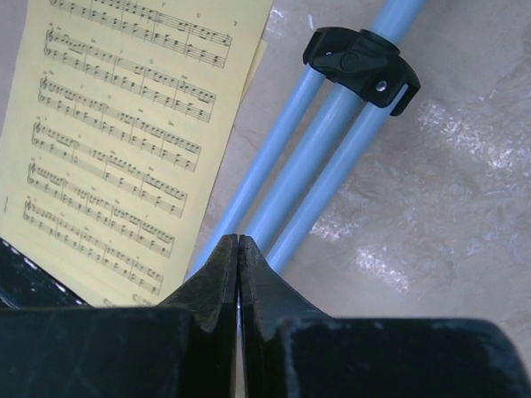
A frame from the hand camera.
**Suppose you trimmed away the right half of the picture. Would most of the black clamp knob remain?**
No.

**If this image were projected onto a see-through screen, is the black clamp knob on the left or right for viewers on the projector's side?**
Right.

